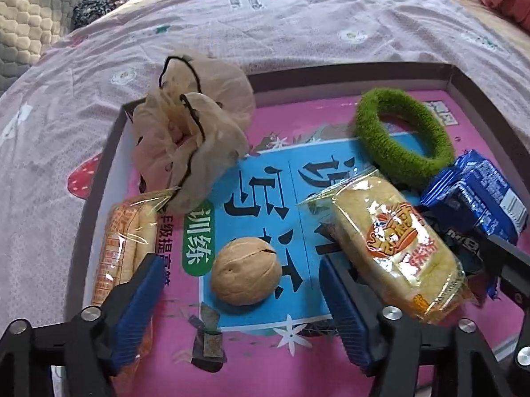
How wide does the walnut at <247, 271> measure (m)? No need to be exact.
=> 0.03 meters
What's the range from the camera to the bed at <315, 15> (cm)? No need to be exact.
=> 31 centimeters
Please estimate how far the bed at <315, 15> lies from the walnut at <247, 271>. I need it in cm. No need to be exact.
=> 34 centimeters
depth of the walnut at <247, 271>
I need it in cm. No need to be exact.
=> 12 centimeters
